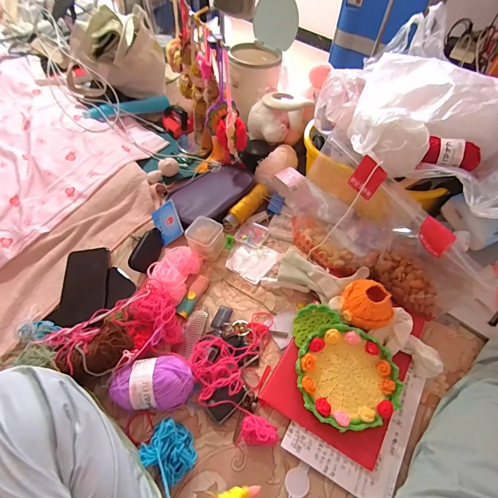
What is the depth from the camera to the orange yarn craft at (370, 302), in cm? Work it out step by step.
Edge pixels: (340, 309), (393, 309)
True span across the view: about 8.2 cm
Span in the image = 393 - 340 = 53 px
Focal length: about 330 px
Depth = focal length * true span / span in the image = 330 * 8.2 / 53 = 51.1 cm
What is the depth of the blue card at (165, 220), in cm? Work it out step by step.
Edge pixels: (159, 206), (176, 239)
True span across the view: about 7.2 cm
Span in the image = sqrt((176 - 159)^2 + (239 - 206)^2) = 37 px
Depth = focal length * true span / span in the image = 330 * 7.2 / 37 = 64.2 cm
